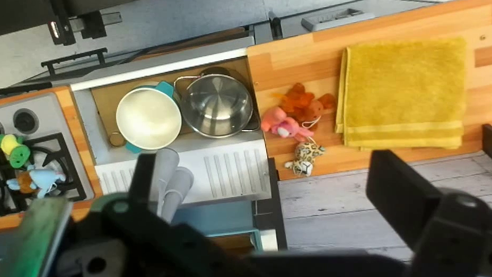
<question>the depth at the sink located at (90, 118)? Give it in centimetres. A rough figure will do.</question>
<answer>75 cm.</answer>
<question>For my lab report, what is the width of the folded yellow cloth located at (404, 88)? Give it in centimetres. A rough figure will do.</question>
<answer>19 cm.</answer>
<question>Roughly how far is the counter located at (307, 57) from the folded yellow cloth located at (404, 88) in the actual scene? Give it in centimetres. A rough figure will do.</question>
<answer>15 cm.</answer>
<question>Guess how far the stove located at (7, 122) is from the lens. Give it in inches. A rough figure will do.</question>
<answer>29 in.</answer>
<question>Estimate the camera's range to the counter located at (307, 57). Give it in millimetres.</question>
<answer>625 mm.</answer>
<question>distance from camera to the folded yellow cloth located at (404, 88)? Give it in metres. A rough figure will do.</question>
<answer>0.60 m.</answer>
